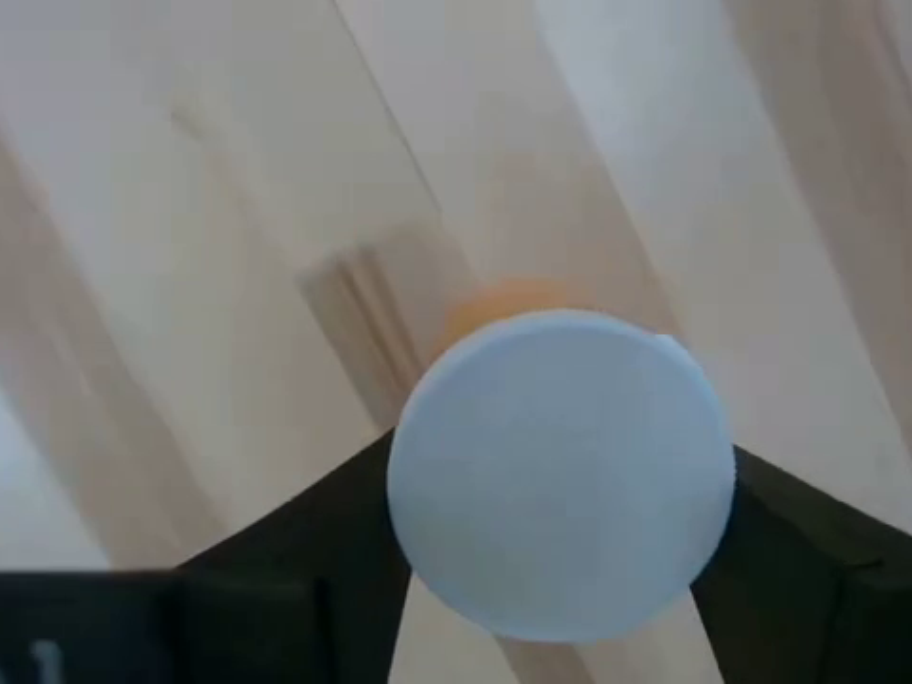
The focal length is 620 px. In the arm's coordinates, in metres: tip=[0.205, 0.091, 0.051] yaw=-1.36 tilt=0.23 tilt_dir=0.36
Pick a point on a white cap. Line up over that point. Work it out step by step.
White cap: at (561, 477)
Where the gripper would land: (542, 449)
Gap right in the picture ≈ 0.000 m
Gap up in the picture ≈ 0.006 m, after correcting for the viewing angle (in raw pixels, the point is below the landing spot)
Picture right, in the arm's axes = (cos(yaw), sin(yaw)) = (cos(-1.36), sin(-1.36)) = (0.209, -0.978)
Picture up, in the arm's axes = (-sin(yaw), cos(yaw)) = (0.978, 0.209)
Move = gap right × picture right + gap up × picture up = 0.000 × (0.209, -0.978) + 0.006 × (0.978, 0.209) = (0.006, 0.001) m
Target = tip + move = (0.205, 0.091) + (0.006, 0.001) = (0.211, 0.092) m
Distance to move = √(0.006² + 0.001²) = 0.006 m
Lined up already (within 0.02 m)? 0.006 < 0.02, so yes
